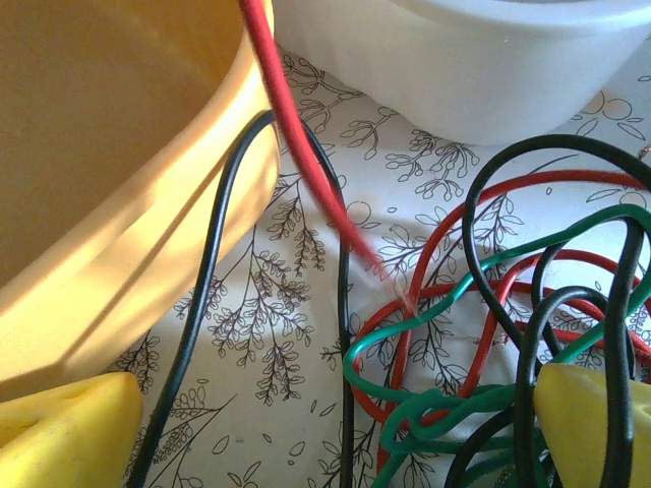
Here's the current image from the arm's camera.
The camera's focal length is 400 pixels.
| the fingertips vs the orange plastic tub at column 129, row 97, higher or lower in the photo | lower |
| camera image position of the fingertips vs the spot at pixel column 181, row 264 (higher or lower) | lower |
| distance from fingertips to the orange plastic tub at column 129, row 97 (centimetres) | 15.0 |
